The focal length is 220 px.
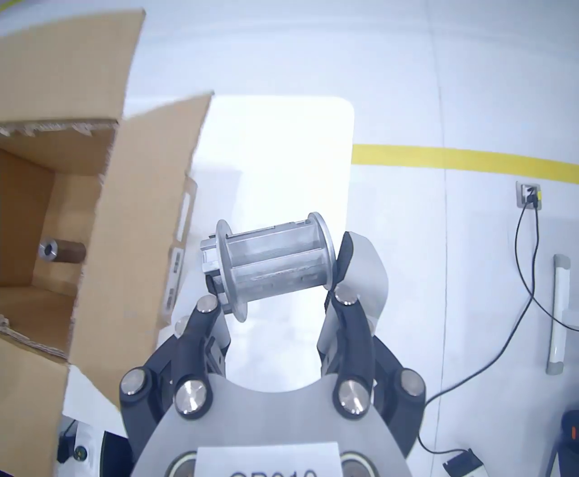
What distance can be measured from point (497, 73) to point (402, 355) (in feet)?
4.38

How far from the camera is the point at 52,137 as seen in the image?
0.25 metres

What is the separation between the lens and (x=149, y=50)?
1133 mm

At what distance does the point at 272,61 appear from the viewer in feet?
3.39

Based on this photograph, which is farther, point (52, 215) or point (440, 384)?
point (440, 384)

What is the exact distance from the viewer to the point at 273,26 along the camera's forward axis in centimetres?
105.2

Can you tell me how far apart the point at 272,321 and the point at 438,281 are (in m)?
0.75

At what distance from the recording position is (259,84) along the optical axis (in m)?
1.02

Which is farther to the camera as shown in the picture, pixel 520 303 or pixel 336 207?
pixel 520 303

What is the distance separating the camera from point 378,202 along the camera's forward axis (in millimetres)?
845

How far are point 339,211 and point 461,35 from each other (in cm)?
140.6

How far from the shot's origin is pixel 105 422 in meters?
0.34

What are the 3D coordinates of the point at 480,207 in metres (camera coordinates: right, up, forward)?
(0.773, 0.159, 0.795)

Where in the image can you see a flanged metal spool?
(271, 262)

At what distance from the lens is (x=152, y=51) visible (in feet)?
3.71

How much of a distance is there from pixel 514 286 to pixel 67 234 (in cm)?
129.3

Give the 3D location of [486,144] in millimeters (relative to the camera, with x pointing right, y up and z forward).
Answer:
(863, 436, 831)

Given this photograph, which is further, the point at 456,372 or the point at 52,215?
the point at 456,372
